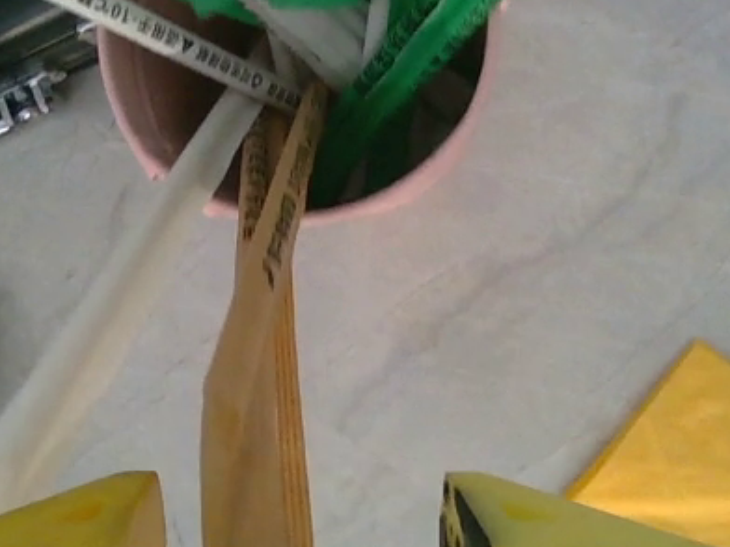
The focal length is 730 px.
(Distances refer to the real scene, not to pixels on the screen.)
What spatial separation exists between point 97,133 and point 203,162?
0.15 metres

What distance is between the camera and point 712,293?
26.8 centimetres

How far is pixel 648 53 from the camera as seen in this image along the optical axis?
262mm

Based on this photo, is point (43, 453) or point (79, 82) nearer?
point (43, 453)

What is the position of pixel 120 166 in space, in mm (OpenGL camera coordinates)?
(-100, 44, -288)

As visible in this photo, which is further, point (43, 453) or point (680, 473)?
point (680, 473)

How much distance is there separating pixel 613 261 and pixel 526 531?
0.21m

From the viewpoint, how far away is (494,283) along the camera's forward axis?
27.6 cm

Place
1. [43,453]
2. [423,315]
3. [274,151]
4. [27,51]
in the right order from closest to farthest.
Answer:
[43,453] < [274,151] < [27,51] < [423,315]

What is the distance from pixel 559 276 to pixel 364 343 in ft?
0.25

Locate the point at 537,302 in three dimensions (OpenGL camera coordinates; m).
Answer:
(0.062, -0.010, -0.275)

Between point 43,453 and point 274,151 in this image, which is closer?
point 43,453

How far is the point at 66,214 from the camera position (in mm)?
293

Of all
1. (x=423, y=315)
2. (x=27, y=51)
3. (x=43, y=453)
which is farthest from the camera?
(x=423, y=315)

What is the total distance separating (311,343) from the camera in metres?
0.29

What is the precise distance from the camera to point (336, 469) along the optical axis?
0.29 meters

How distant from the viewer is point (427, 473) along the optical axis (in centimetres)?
28.6

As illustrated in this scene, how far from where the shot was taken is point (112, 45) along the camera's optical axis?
16.8 cm

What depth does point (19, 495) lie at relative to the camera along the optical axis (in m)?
0.10

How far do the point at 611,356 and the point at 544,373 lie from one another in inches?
0.95

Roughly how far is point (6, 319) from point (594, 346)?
0.779 feet

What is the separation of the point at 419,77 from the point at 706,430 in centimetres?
17.1

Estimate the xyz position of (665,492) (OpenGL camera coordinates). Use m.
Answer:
(0.104, -0.076, -0.271)
